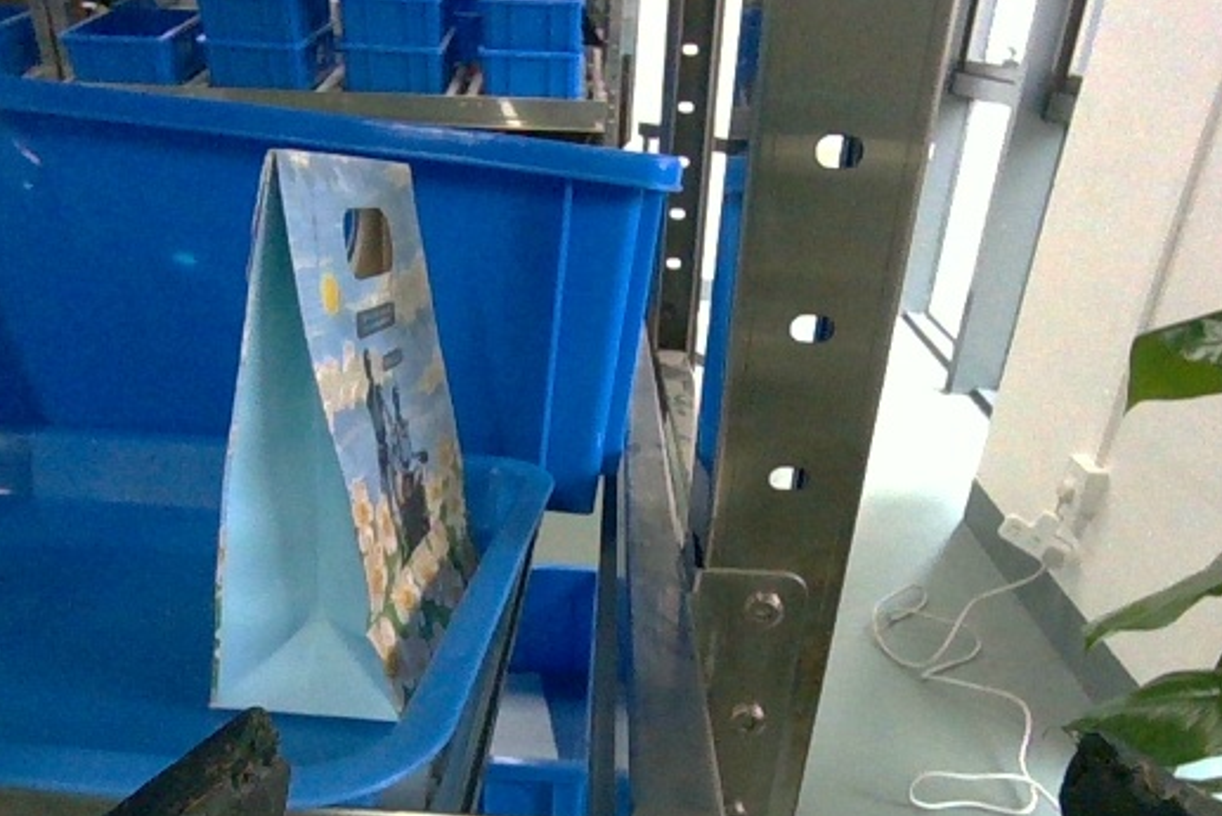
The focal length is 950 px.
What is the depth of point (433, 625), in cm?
31.1
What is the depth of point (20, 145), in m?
0.40
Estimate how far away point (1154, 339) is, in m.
0.85
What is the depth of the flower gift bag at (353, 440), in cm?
28.7
